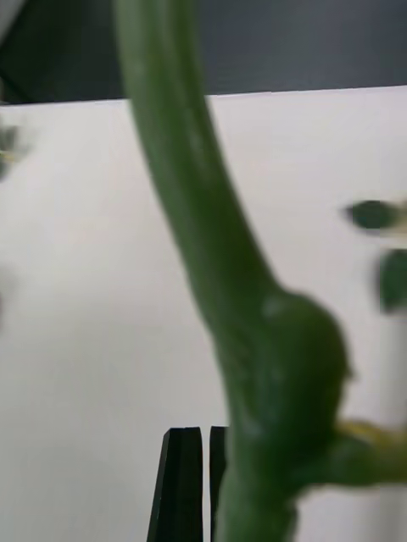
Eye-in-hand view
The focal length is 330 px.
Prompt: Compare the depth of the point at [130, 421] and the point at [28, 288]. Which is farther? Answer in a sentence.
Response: That's the point at [28, 288].

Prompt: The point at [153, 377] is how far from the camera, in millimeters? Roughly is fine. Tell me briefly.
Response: Estimated at 313 millimetres.

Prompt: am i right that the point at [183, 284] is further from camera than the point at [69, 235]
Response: No.

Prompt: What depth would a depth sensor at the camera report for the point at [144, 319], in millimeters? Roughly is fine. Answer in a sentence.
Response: Its depth is about 337 millimetres.

